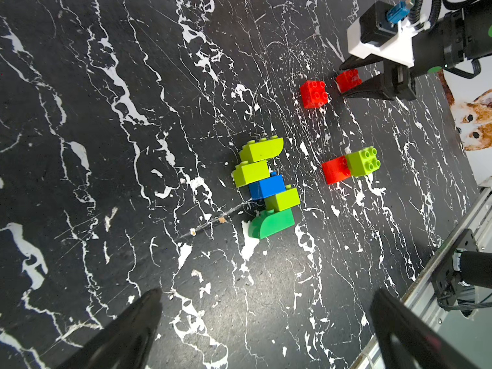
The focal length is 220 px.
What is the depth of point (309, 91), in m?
0.31
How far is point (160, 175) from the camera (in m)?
0.22
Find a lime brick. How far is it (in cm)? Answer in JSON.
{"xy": [265, 149], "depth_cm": 24.6}
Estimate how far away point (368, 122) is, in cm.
39.4
